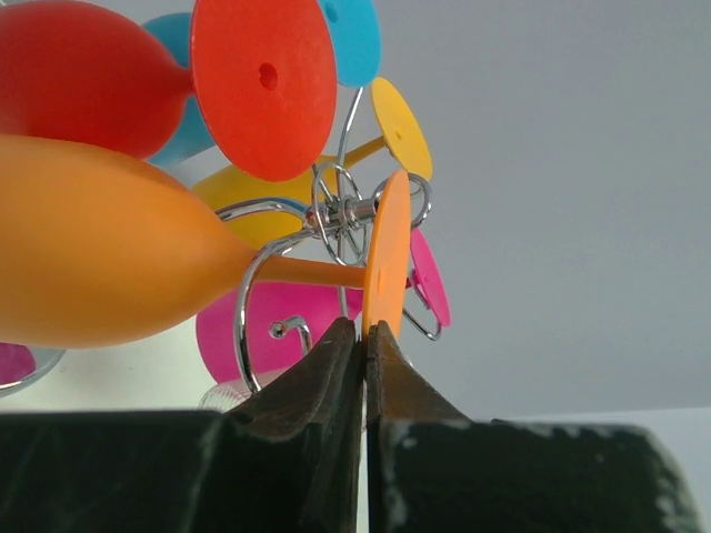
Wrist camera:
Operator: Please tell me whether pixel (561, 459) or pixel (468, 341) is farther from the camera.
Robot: pixel (468, 341)
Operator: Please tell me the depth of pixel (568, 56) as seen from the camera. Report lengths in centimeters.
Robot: 45.6
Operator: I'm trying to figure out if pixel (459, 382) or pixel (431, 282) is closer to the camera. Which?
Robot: pixel (431, 282)
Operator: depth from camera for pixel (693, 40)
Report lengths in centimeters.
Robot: 44.0
